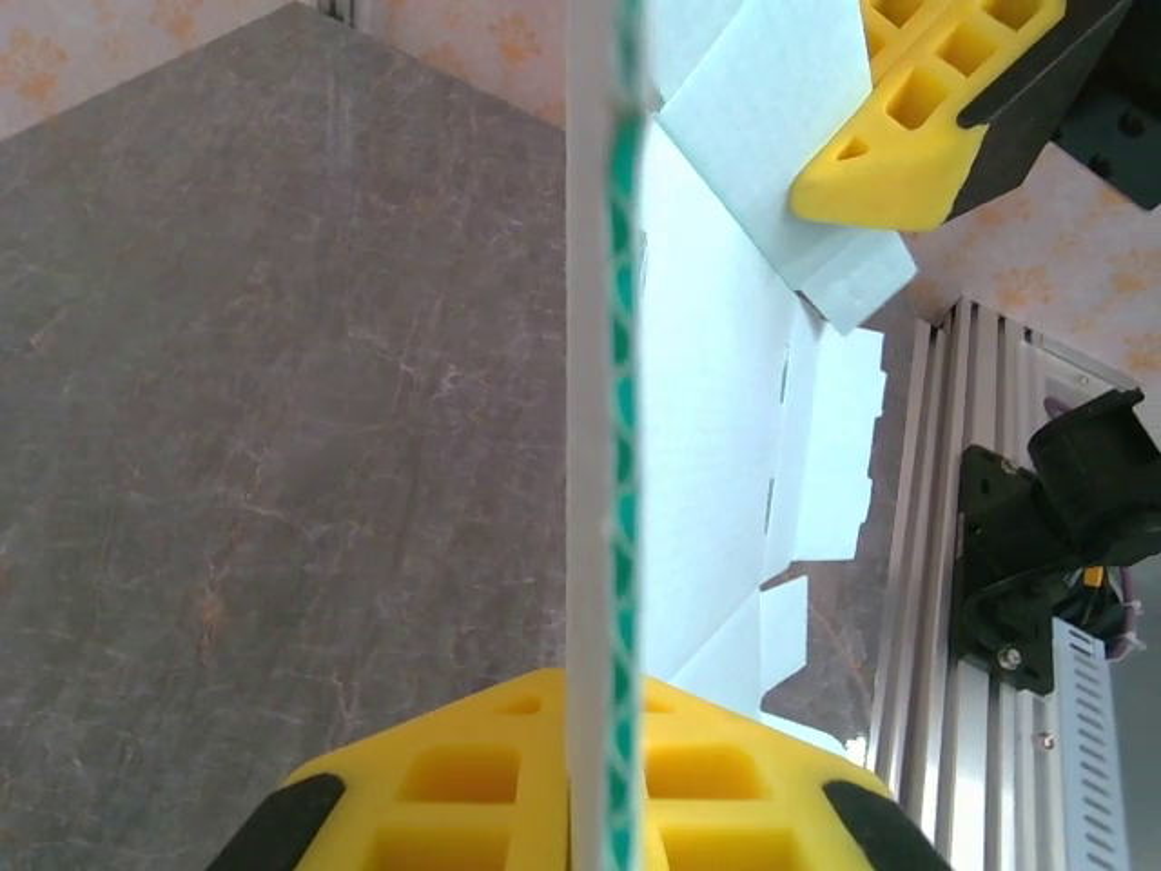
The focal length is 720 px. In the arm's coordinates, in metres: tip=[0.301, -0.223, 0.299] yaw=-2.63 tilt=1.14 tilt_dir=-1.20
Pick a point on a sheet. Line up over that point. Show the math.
Sheet: at (717, 418)
Spot straight below the gripper: below the image
Error right in the image ≈ 0.045 m
Error up in the image ≈ 0.084 m
Image right, in the arm's axes = (cos(yaw), sin(yaw)) = (cos(-2.63), sin(-2.63)) = (-0.872, -0.490)
Image up, in the arm's axes = (-sin(yaw), cos(yaw)) = (0.490, -0.872)
Move = error right * image right + error up * image up = 0.045 * (-0.872, -0.490) + 0.084 * (0.490, -0.872) = (0.002, -0.095) m
Target = tip + move = (0.301, -0.223) + (0.002, -0.095) = (0.303, -0.318) m
Length of the move = sqrt(0.002^2 + (-0.095)^2) = 0.095 m
Already lined up (within 0.02 m)? 0.095 >= 0.02, so no
